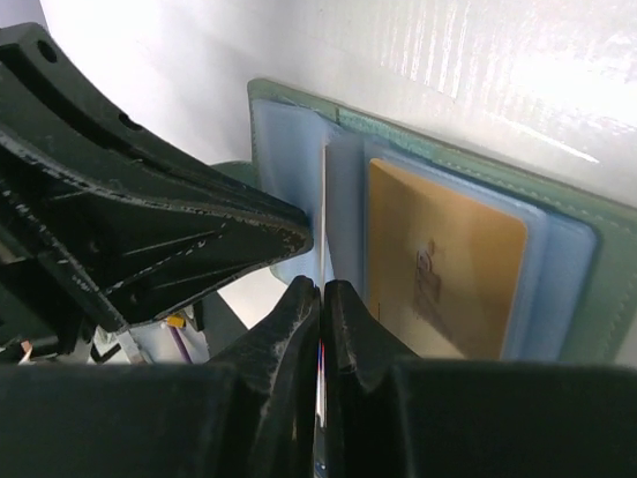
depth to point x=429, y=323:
15.0 centimeters.
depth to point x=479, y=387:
3.0 centimeters.
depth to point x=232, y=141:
22.4 centimeters.
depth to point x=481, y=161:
11.3 centimeters.
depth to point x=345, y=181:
15.7 centimeters.
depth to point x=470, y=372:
3.1 centimeters.
